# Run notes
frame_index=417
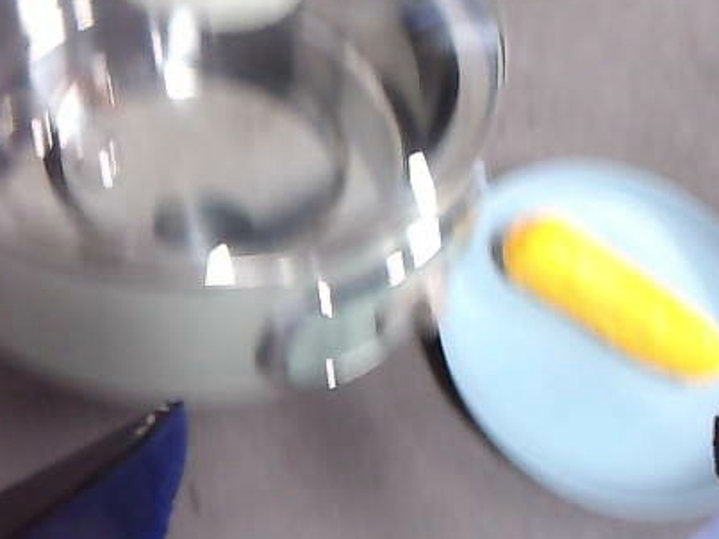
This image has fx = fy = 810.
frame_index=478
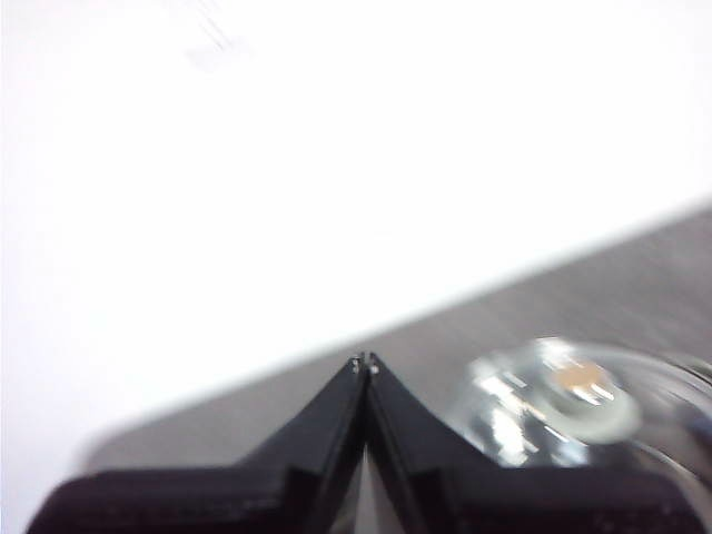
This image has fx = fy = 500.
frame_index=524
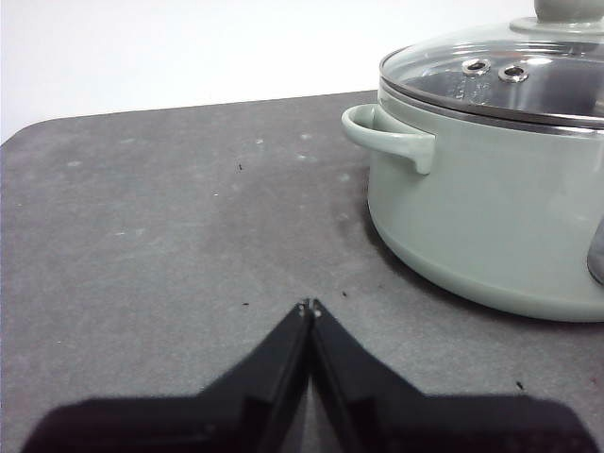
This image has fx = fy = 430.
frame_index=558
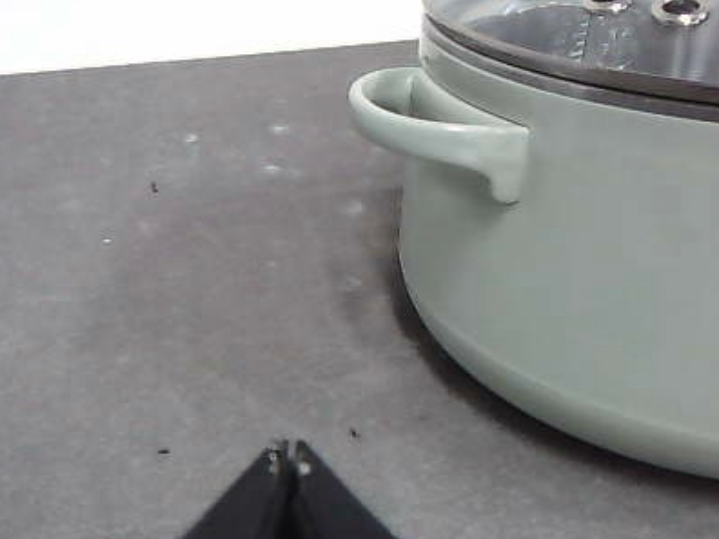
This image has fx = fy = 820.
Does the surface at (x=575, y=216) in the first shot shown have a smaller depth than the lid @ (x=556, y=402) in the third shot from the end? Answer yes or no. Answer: No.
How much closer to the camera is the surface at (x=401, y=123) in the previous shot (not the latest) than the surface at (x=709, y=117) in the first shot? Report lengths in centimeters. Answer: 25.9 centimeters.
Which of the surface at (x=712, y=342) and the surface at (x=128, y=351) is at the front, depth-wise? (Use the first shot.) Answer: The surface at (x=128, y=351).
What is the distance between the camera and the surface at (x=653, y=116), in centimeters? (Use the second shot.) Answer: 91.7 centimeters.
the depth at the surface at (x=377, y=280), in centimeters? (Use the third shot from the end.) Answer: 89.2 centimeters.
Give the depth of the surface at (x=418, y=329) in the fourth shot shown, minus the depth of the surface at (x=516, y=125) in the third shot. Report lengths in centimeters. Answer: 16.0 centimeters.
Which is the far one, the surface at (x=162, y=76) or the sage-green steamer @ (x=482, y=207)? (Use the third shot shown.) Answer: The surface at (x=162, y=76).
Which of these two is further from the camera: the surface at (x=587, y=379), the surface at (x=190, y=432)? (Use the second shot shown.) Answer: The surface at (x=190, y=432).
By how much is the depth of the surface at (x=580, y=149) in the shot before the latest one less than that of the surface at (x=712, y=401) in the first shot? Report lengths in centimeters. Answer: 21.1 centimeters.
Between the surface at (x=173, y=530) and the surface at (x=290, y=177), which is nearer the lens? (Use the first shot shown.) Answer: The surface at (x=173, y=530).
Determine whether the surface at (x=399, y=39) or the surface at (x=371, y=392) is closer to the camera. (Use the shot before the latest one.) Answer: The surface at (x=371, y=392).
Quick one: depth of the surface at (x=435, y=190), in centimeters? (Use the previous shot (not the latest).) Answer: 25.8 centimeters.
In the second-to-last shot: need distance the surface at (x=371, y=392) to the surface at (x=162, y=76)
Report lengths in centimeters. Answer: 74.0 centimeters.
